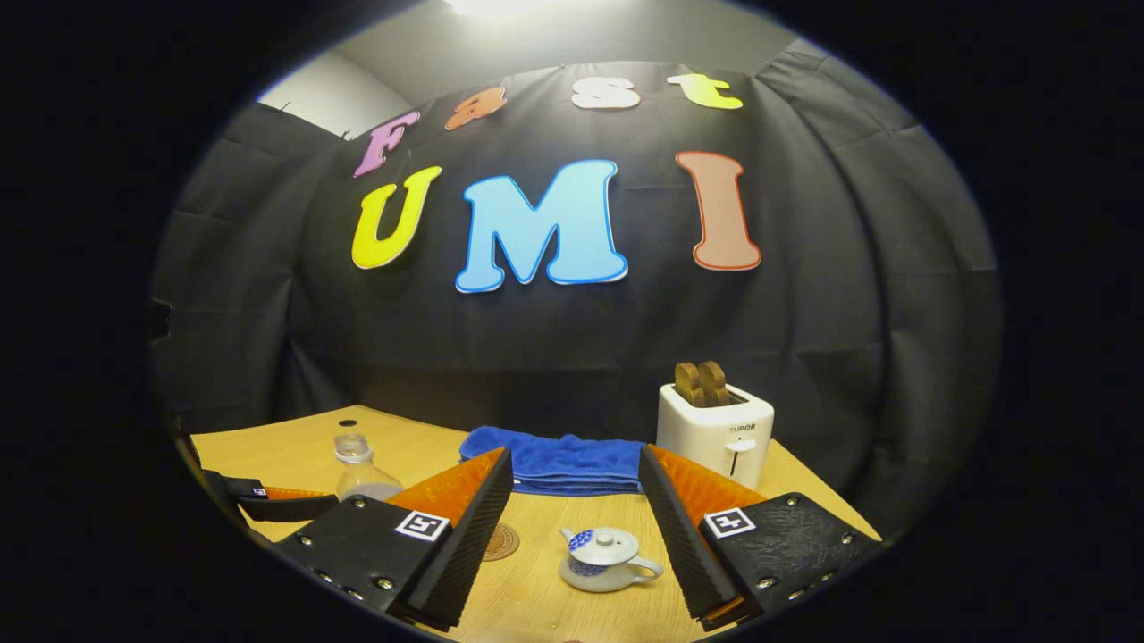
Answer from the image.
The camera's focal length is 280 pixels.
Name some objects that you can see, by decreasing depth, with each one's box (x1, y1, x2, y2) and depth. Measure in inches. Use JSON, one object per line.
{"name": "yellow letter U", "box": [351, 166, 442, 269], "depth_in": 22.9}
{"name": "blue letter M", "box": [456, 160, 627, 293], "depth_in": 20.7}
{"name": "brown letter I", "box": [676, 151, 761, 271], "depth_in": 19.5}
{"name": "blue towel", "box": [459, 426, 643, 497], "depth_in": 16.0}
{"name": "white toaster", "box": [656, 384, 774, 489], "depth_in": 10.5}
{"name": "clear plastic bottle", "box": [334, 434, 403, 500], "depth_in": 5.1}

